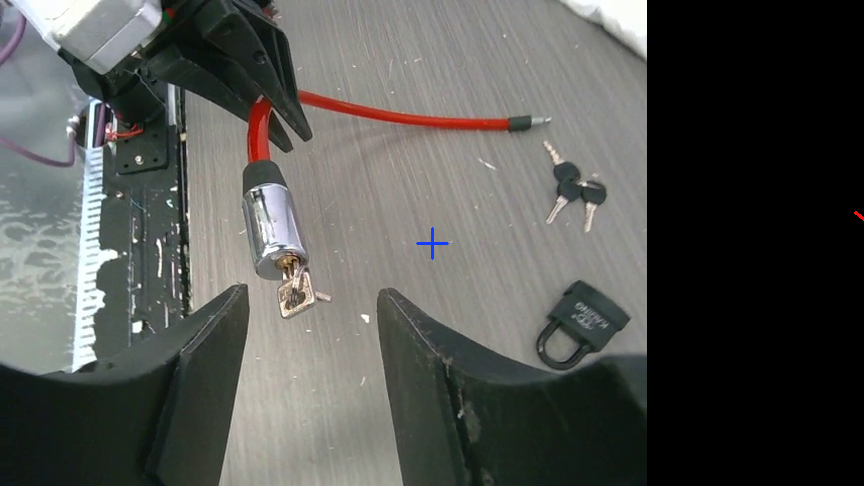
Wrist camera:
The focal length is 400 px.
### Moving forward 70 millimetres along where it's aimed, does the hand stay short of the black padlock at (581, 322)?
Yes

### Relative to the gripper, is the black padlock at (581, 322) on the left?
No

